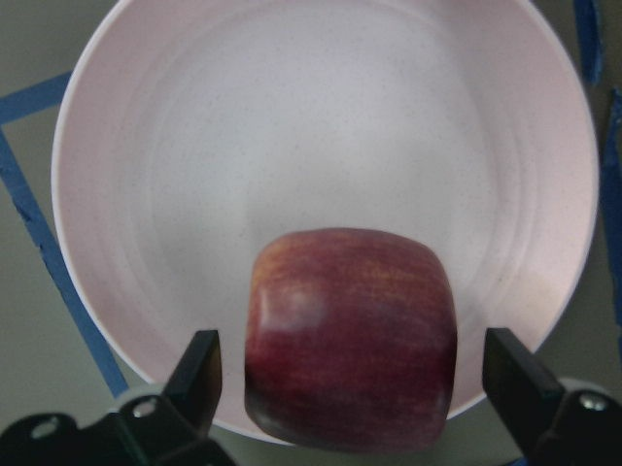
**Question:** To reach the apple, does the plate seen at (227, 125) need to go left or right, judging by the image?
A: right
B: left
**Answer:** A: right

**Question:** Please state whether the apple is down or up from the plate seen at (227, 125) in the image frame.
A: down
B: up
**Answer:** A: down

